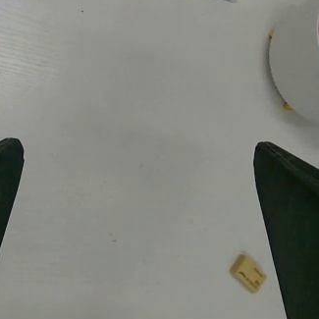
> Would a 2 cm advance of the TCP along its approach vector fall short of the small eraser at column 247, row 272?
yes
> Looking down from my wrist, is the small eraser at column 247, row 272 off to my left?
no
